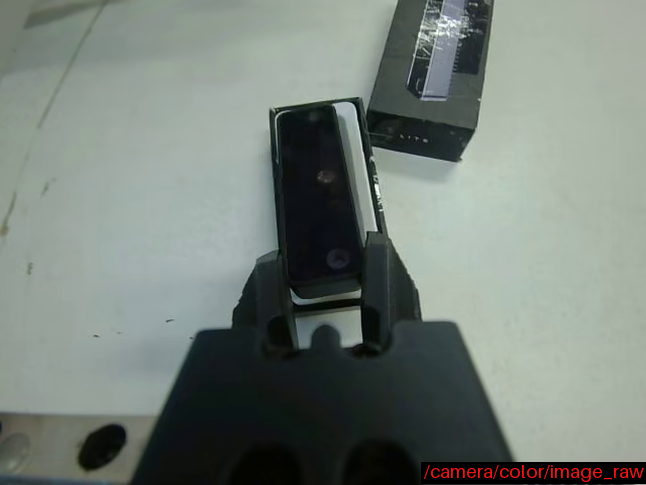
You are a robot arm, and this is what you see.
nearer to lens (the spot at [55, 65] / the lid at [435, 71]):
the lid at [435, 71]
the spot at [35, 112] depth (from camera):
0.18 m
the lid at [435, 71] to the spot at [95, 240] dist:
0.20 m
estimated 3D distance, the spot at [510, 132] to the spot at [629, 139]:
0.07 m
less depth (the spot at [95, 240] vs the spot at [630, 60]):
the spot at [95, 240]
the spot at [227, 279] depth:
0.15 m
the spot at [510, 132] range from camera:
0.17 m
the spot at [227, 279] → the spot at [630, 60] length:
0.28 m
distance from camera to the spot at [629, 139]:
0.16 m
